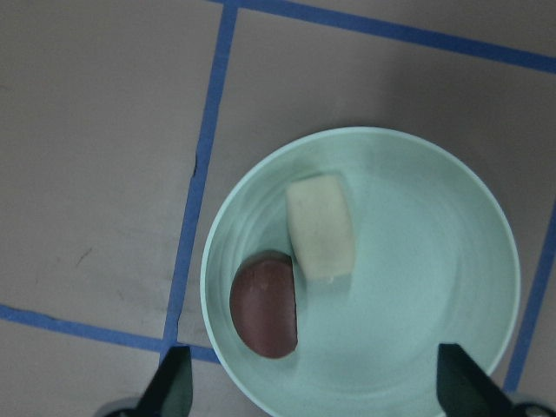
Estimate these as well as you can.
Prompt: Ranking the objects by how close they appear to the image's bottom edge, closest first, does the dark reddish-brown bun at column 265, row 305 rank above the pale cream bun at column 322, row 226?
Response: Yes

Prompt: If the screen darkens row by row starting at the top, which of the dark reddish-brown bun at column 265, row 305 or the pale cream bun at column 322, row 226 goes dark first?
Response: The pale cream bun

